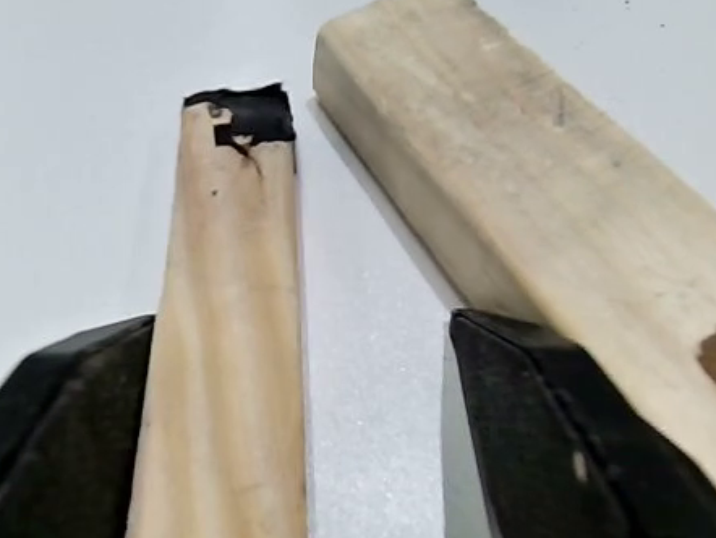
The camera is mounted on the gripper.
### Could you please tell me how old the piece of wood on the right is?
Sorry, the photo can't show its age.

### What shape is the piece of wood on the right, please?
A long rectangular block.

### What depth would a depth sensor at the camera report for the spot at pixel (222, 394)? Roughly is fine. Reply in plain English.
The spot at pixel (222, 394) sits about 78 millimetres away.

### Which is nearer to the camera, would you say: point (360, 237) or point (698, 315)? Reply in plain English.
Point (698, 315) is closer to the camera.

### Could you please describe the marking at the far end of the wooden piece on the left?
It has an uneven black patch across its end.

